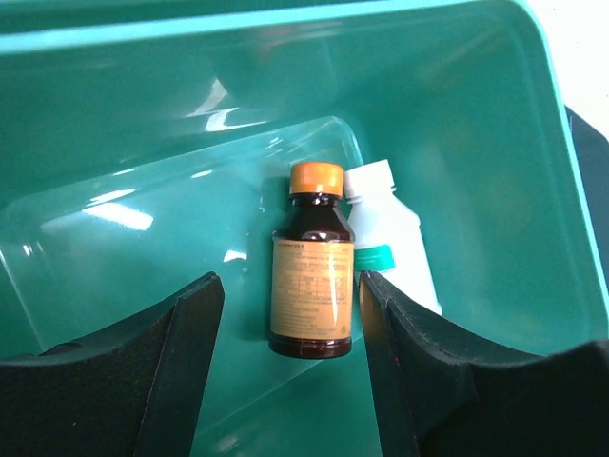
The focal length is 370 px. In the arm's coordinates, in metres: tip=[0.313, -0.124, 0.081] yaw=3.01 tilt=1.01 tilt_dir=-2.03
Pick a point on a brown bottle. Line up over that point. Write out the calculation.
Brown bottle: at (311, 302)
Spot straight below the gripper: (240, 273)
Gap right in the picture ≈ 0.023 m
Gap up in the picture ≈ -0.013 m
Picture right, in the arm's axes = (cos(yaw), sin(yaw)) = (cos(3.01), sin(3.01)) = (-0.991, 0.131)
Picture up, in the arm's axes = (-sin(yaw), cos(yaw)) = (-0.131, -0.991)
Move = gap right · picture right + gap up · picture up = 0.023 · (-0.991, 0.131) + (-0.013) · (-0.131, -0.991) = (-0.021, 0.016) m
New position = tip + move = (0.313, -0.124) + (-0.021, 0.016) = (0.292, -0.108) m
Length of the move = √((-0.021)² + 0.016²) = 0.026 m
Lined up already (within 0.02 m)? 0.026 ≥ 0.02, so no
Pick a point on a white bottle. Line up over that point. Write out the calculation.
White bottle: at (390, 248)
Spot straight below the gripper: (240, 273)
Gap right in the picture ≈ 0.071 m
Gap up in the picture ≈ 0.013 m
Picture right, in the arm's axes = (cos(yaw), sin(yaw)) = (cos(3.01), sin(3.01)) = (-0.991, 0.131)
Picture up, in the arm's axes = (-sin(yaw), cos(yaw)) = (-0.131, -0.991)
Move = gap right · picture right + gap up · picture up = 0.071 · (-0.991, 0.131) + 0.013 · (-0.131, -0.991) = (-0.072, -0.004) m
New position = tip + move = (0.313, -0.124) + (-0.072, -0.004) = (0.241, -0.128) m
Length of the move = √((-0.072)² + (-0.004)²) = 0.072 m
Lined up already (within 0.02 m)? 0.072 ≥ 0.02, so no
